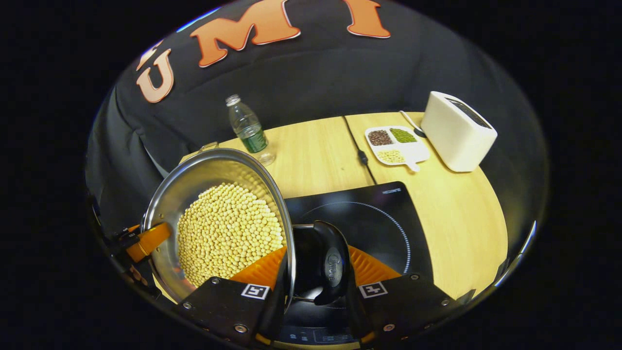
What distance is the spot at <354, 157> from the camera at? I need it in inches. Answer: roughly 12.9 inches
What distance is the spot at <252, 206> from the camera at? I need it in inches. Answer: roughly 7.6 inches
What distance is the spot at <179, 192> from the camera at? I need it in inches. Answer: roughly 7.0 inches
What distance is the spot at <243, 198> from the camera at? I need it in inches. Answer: roughly 7.8 inches
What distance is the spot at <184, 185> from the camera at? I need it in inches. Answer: roughly 7.1 inches
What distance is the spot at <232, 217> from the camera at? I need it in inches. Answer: roughly 7.2 inches
